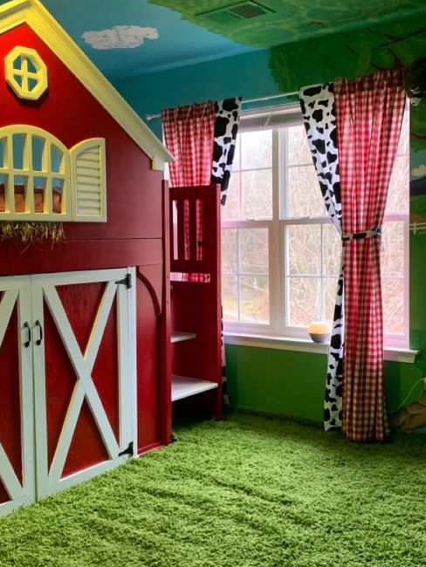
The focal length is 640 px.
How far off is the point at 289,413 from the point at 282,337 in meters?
0.53

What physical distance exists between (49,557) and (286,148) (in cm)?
299

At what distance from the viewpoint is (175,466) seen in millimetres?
3452

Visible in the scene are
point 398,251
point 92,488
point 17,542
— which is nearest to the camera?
point 17,542

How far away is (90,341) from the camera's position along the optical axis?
10.7 feet

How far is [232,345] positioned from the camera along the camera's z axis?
460 centimetres

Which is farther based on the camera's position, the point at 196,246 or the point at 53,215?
the point at 196,246

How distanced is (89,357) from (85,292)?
0.33 meters

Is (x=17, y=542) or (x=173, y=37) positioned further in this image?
(x=173, y=37)

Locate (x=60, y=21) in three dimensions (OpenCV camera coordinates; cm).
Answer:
(-90, -154, 375)

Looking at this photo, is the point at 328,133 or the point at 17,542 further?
the point at 328,133

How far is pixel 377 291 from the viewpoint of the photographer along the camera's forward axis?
381cm

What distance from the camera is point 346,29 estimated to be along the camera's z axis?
12.8 feet

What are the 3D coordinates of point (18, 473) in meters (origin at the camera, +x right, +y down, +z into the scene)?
(-0.90, 0.88, 2.93)

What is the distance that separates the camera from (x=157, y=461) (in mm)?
3531

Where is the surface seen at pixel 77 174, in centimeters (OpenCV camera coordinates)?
(-67, -54, 312)

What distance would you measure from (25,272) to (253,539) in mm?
1543

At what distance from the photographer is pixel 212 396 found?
441 cm

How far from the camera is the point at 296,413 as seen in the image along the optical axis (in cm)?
432

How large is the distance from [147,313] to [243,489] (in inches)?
44.3

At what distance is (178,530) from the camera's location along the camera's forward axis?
271 cm

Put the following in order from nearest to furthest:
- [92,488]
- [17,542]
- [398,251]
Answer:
[17,542] < [92,488] < [398,251]

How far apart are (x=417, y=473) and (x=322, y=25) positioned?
262 centimetres
